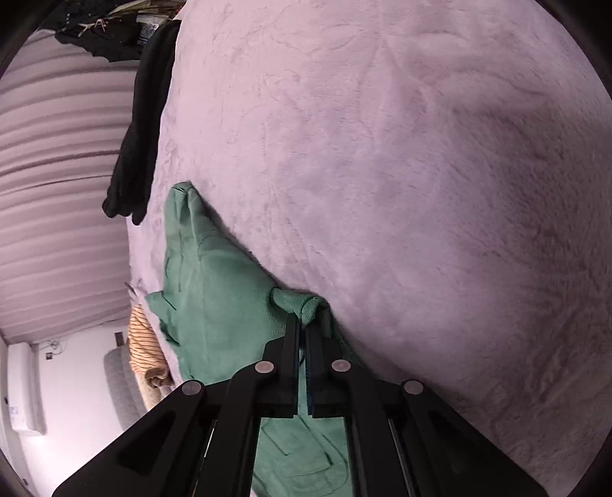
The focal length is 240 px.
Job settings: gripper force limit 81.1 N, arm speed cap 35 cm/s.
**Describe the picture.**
A black gripper pinches a green garment lying on a pinkish, wrinkled bed-like surface, with dark clothing and a pale curtain in the background.

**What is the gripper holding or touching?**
green fabric garment

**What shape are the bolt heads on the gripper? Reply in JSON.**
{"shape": "round"}

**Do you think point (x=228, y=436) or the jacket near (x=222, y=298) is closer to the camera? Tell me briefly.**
The nearer one is point (x=228, y=436).

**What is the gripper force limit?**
81.1 N

